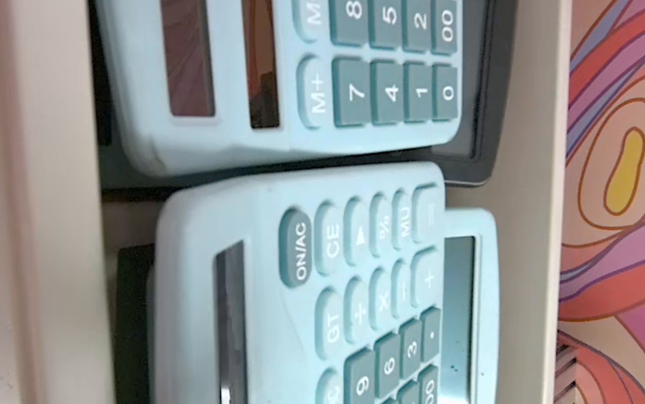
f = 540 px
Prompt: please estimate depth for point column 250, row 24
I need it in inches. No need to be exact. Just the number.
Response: 5

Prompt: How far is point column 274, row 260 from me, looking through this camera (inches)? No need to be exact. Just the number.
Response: 5

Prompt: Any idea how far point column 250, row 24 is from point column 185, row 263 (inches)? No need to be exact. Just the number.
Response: 2

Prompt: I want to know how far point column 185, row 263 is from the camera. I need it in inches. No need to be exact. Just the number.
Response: 4

